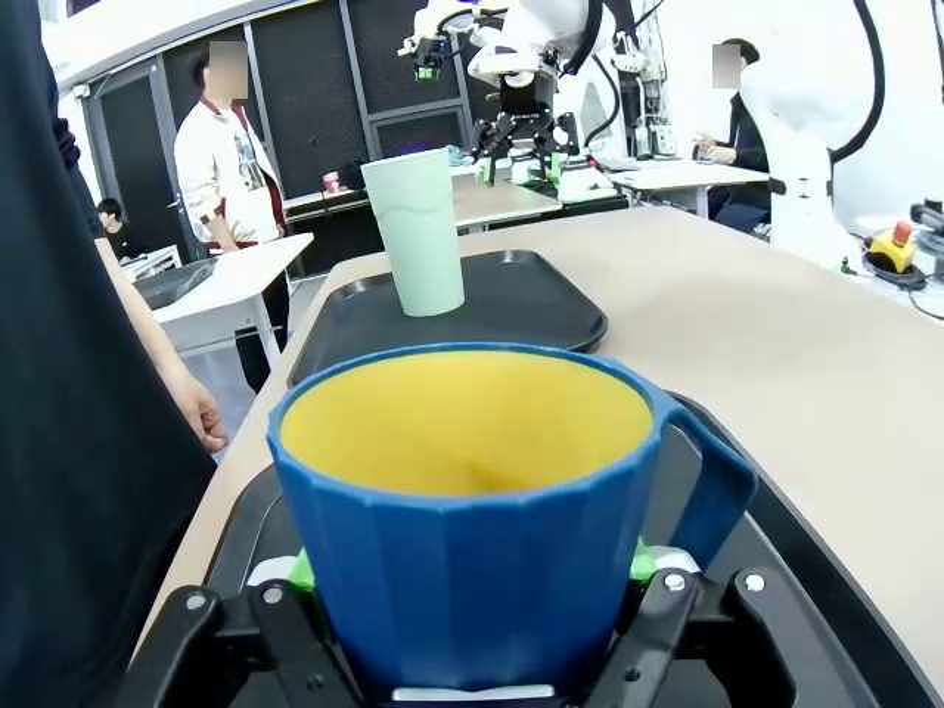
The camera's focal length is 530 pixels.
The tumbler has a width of 7.4 cm.
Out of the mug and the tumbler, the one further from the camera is the tumbler.
